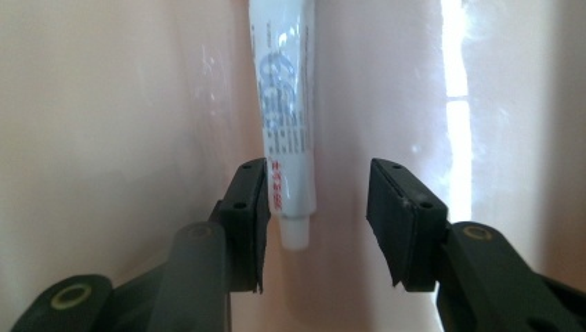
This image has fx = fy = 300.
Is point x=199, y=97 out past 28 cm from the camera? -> No.
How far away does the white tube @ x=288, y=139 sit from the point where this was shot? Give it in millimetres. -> 120 mm.
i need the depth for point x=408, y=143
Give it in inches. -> 5.4 in.
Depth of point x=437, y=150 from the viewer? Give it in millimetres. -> 136 mm.
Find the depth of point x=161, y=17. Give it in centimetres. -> 14.3 cm.
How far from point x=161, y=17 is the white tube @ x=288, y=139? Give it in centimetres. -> 8.9 cm.
